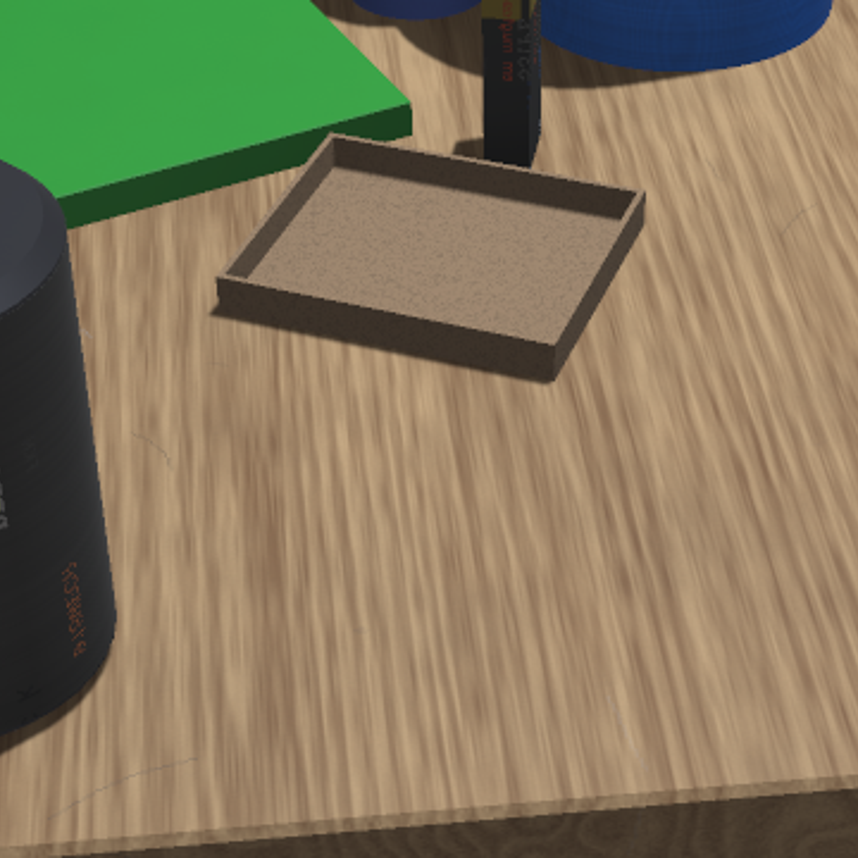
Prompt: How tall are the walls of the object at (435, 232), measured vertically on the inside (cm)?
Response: 0.9

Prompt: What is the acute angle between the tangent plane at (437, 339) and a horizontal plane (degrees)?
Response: 90

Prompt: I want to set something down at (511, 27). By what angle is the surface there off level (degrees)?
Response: 90

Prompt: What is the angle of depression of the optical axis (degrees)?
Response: 37

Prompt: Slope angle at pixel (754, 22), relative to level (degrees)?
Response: 89

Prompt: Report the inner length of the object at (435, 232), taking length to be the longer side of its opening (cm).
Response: 8.9

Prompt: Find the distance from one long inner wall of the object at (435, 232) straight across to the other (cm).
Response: 7.3

